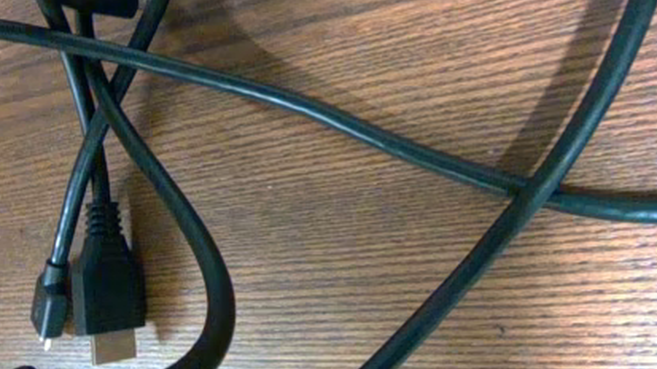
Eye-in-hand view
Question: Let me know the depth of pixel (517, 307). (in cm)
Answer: 12.8 cm, roughly.

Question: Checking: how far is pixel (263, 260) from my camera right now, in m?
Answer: Depth: 0.155 m.

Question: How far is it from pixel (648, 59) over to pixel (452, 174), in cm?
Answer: I'd say 4.9 cm.

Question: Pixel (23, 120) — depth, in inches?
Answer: The camera is 7.8 in from pixel (23, 120).

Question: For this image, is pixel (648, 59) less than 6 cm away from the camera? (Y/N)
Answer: N.

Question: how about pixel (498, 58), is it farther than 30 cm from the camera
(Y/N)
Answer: N.

